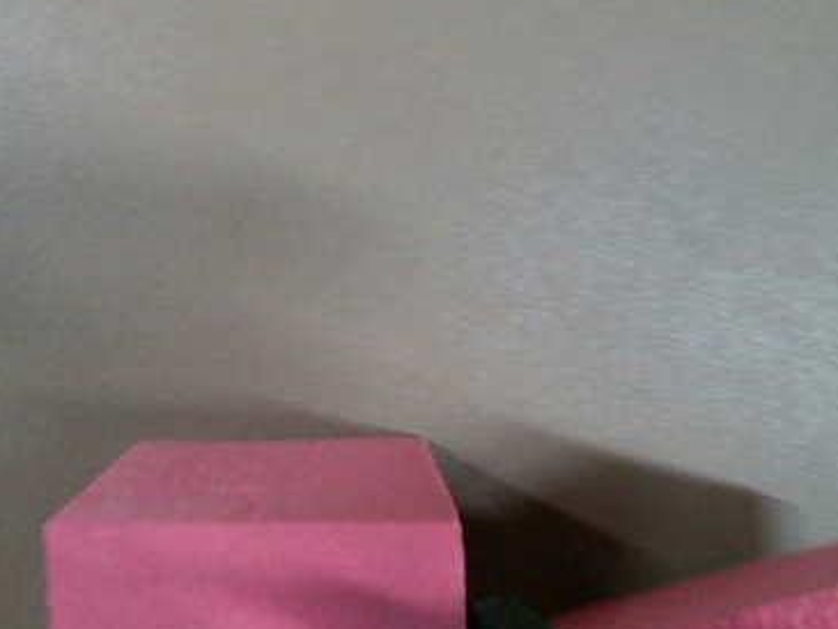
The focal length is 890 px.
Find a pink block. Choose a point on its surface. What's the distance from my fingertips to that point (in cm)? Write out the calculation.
Where the fingertips would meet: at (231, 565), depth ≈ 16.4 cm
Pink block: at (255, 595), depth ≈ 12.1 cm
Ahead = object depth − fingertip depth = 12.1 − 16.4 = -4.3 cm
Right of the fingertips ≈ 0.6 cm
Down from the fingertips ≈ -1.2 cm
Distance = √(ahead² + right² + down²) = √((-4.3)² + 0.6² + (-1.2)²) = 4.5 cm
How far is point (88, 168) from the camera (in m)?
0.18
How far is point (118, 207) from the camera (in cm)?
18.4
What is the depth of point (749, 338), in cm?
17.6
